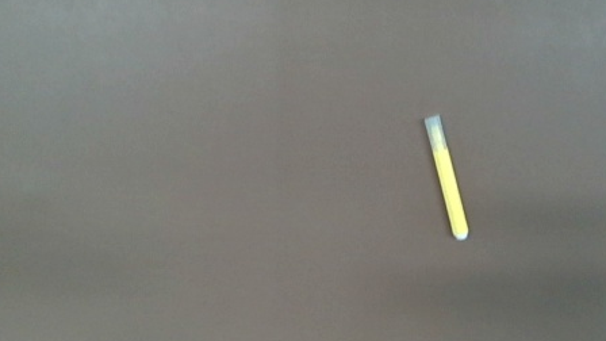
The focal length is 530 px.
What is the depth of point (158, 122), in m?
0.553
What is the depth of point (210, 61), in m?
0.536
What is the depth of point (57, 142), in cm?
56.5
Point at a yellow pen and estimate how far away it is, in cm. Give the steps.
Location: (433, 123)
Endpoints: (432, 116), (462, 239)
Span in the image = √((462 - 432)² + (239 - 116)²) = 127 px
Actual span ≈ 13.5 cm
Depth = focal length × actual span / span in the image = 530 × 13.5 / 127 = 56.3 cm
